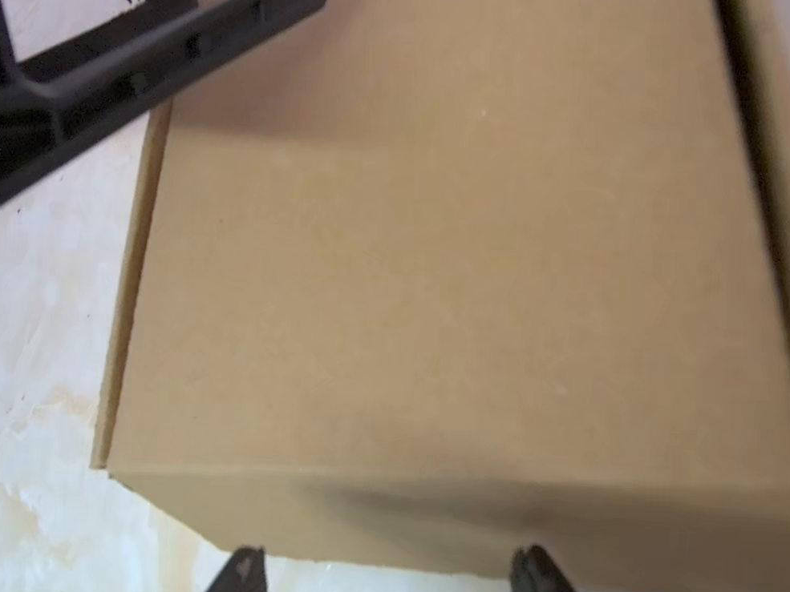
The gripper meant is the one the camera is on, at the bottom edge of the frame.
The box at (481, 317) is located 47 millimeters from the end effector's fingertips.
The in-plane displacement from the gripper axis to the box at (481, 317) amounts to 17 millimeters right and 41 millimeters up.
